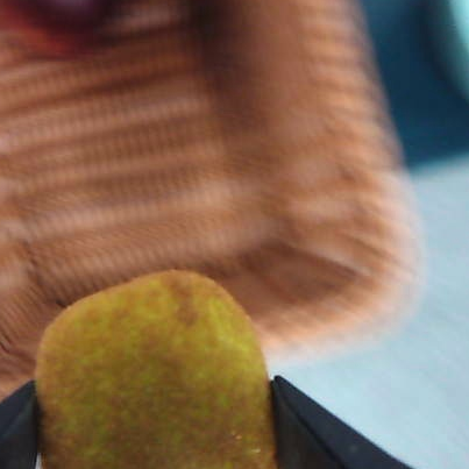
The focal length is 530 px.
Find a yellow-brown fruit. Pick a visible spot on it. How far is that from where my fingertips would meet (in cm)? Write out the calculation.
Where the fingertips would meet: pixel (162, 393), depth ≈ 12.3 cm
Yellow-brown fruit: pixel (156, 412), depth ≈ 10.7 cm
Forward = object depth − fingertip depth = 10.7 − 12.3 = -1.6 cm
Right of the fingertips ≈ -0.1 cm
Down from the fingertips ≈ 0.0 cm
Distance = √(forward² + right² + down²) = √((-1.6)² + (-0.1)² + 0.0²) = 1.6 cm
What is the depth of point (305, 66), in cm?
22.6
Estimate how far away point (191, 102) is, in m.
0.266
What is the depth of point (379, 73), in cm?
27.3
